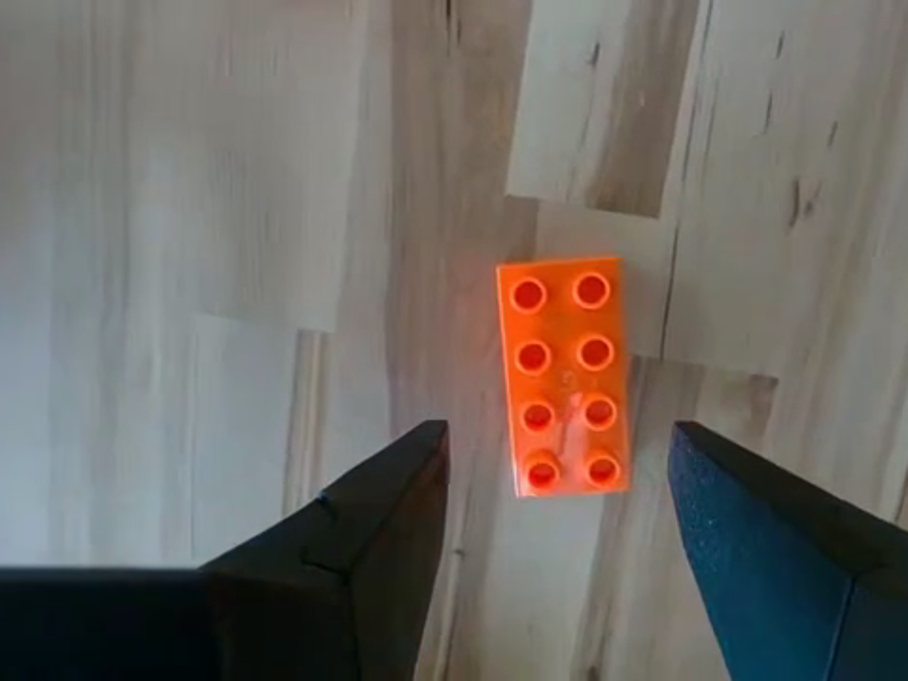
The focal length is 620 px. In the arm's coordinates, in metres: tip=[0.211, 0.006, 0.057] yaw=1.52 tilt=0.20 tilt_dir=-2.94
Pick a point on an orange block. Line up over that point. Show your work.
Orange block: at (560, 294)
Going straight down, the gripper lands at: (562, 388)
Offset right in the picture: about -0.001 m
Offset up in the picture: about 0.024 m
Picture right, in the arm's axes = (cos(yaw), sin(yaw)) = (cos(1.52), sin(1.52)) = (0.051, 0.999)
Picture up, in the arm's axes = (-sin(yaw), cos(yaw)) = (-0.999, 0.051)
Move = offset right * picture right + offset up * picture up = -0.001 * (0.051, 0.999) + 0.024 * (-0.999, 0.051) = (-0.024, 0.000) m
New position = tip + move = (0.211, 0.006) + (-0.024, 0.000) = (0.187, 0.006) m
Distance to move = sqrt((-0.024)^2 + 0.000^2) = 0.024 m
Already lined up (within 0.02 m)? 0.024 >= 0.02, so no
